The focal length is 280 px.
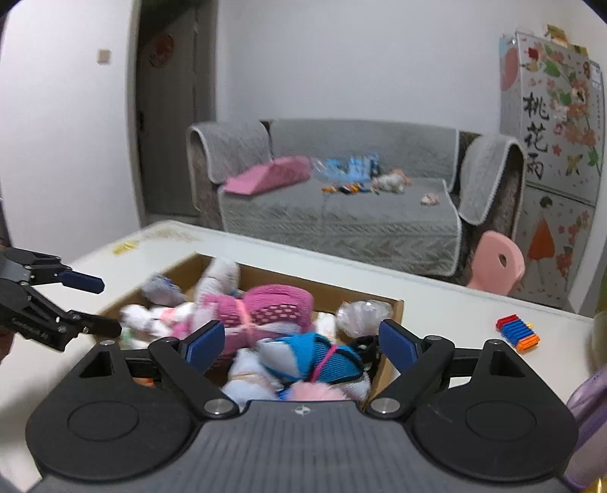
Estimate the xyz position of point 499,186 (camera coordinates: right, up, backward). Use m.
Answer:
(0.690, 0.259, -0.798)

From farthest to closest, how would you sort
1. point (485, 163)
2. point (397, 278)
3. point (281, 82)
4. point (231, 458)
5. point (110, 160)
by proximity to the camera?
point (281, 82)
point (110, 160)
point (485, 163)
point (397, 278)
point (231, 458)

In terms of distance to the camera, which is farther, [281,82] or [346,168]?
[281,82]

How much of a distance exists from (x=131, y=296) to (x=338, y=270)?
0.334 meters

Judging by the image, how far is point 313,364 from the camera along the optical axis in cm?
22.1

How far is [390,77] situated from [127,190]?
5.603ft

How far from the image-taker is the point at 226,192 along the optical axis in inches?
53.54

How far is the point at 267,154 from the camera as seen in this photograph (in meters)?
1.692

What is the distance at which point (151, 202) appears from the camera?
2434 mm

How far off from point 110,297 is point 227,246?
0.266 m

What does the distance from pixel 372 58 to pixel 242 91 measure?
97.3 centimetres

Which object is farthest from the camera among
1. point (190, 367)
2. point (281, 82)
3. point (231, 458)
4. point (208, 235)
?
point (281, 82)

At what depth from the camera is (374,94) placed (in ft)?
4.777

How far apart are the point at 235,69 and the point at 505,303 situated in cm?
218.3

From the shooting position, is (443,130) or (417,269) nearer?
(417,269)

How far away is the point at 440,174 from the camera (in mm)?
1336

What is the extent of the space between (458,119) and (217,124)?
1.370 m

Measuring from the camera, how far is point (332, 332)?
302 mm

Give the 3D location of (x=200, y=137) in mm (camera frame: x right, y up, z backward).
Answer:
(-532, 623, -1283)

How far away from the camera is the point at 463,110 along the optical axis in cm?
126.7

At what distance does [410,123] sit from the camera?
137.4 centimetres

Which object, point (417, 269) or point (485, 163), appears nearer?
point (485, 163)

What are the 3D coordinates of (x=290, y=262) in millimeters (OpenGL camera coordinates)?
(-25, -6, -516)
